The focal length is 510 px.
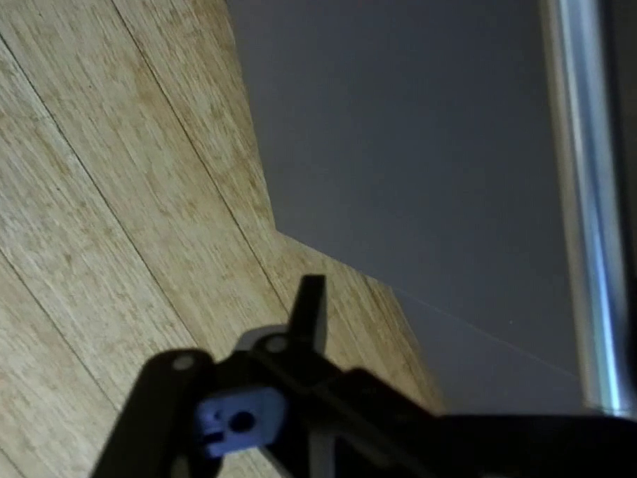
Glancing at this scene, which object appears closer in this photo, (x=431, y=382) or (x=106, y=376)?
(x=106, y=376)

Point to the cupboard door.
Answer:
[404,123]

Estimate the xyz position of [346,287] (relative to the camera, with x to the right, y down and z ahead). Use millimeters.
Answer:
(47, 78, 833)

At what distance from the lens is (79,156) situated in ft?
2.298

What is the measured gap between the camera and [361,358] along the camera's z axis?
85.8 centimetres

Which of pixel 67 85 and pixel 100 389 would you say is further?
pixel 100 389

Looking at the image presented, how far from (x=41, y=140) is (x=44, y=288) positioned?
0.624ft

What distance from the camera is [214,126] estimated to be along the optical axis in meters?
0.744

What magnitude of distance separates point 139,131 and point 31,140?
0.411ft

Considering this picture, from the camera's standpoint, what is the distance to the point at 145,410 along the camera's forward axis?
0.096 metres

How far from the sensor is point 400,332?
873mm

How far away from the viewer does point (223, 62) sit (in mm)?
736

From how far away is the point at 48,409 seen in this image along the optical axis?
73.1 centimetres

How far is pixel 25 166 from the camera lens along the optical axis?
0.685m

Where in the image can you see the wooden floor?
(54,229)

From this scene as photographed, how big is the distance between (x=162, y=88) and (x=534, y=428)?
71.7cm

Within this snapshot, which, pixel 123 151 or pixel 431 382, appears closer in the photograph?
pixel 123 151

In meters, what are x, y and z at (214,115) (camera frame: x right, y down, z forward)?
(-0.145, -0.174, 0.742)

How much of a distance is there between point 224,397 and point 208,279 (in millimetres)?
672
